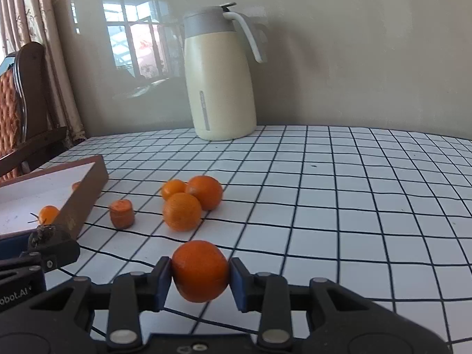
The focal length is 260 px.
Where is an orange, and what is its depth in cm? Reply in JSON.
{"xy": [200, 270], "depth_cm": 12.3}
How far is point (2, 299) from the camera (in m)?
0.090
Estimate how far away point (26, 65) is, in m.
0.604
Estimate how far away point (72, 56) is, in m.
0.687
